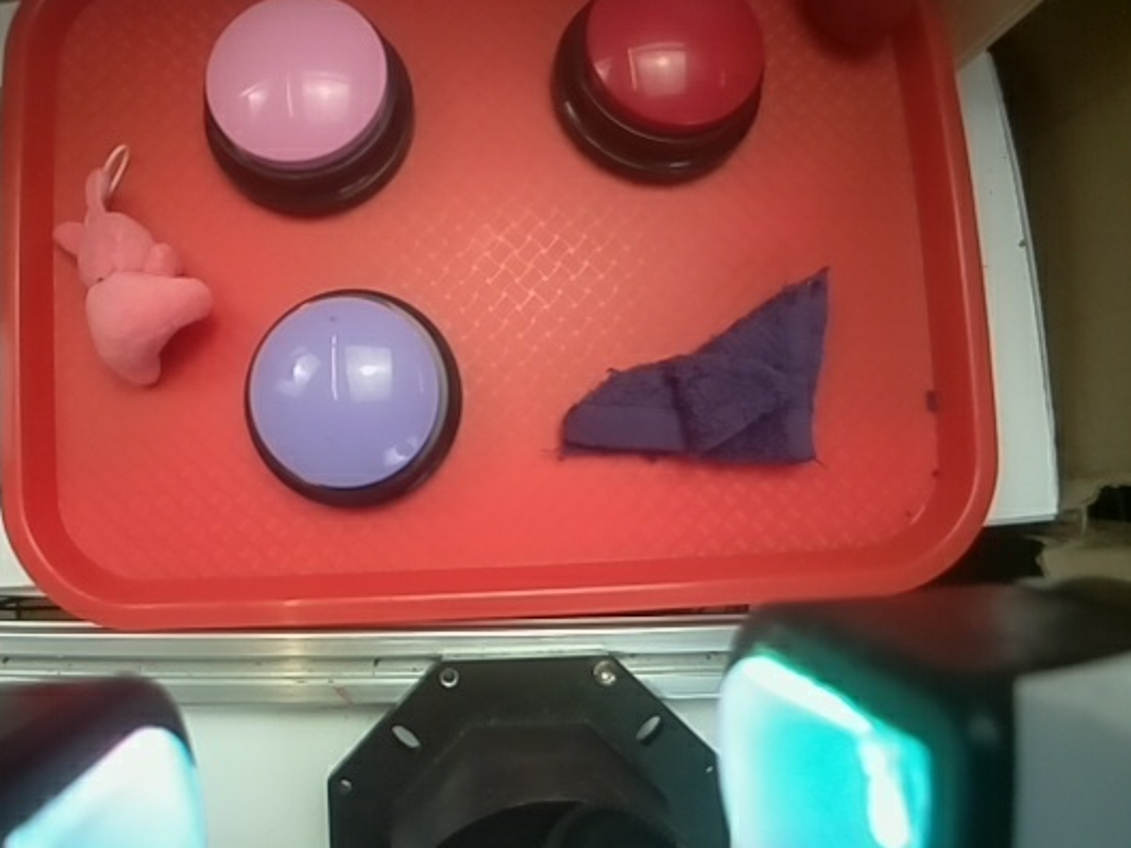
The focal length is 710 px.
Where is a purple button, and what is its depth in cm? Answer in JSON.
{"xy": [354, 388], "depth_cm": 26.0}
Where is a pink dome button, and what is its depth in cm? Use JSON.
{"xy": [300, 86], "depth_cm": 26.4}
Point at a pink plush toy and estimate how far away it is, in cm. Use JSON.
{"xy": [131, 296], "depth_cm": 25.9}
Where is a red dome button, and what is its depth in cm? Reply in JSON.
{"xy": [660, 54], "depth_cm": 26.7}
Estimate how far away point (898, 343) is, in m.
0.300
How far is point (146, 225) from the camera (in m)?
0.294
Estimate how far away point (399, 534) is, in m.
0.291
